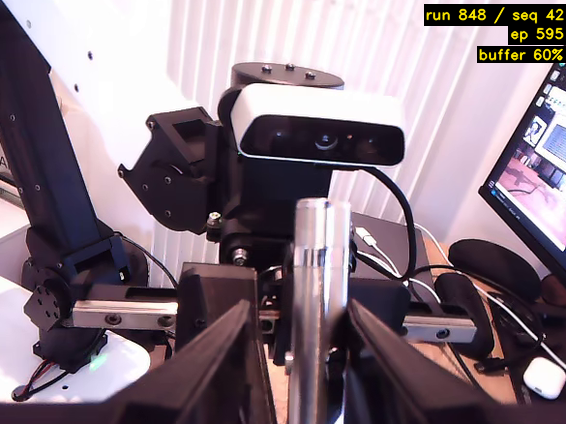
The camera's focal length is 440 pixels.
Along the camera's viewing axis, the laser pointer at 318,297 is 11.0 cm out.
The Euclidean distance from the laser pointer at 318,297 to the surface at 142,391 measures 4.7 cm.
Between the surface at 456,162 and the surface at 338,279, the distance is 90.5 cm.
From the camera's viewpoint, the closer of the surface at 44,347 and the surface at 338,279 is the surface at 338,279.
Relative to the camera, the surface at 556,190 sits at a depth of 69.1 cm.
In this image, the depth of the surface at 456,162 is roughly 93.5 cm.
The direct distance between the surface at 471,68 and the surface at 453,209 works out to 30.4 cm.
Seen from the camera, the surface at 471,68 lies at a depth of 84.5 cm.
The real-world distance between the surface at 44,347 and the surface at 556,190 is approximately 73.7 cm.
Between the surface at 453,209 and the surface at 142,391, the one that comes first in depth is the surface at 142,391.
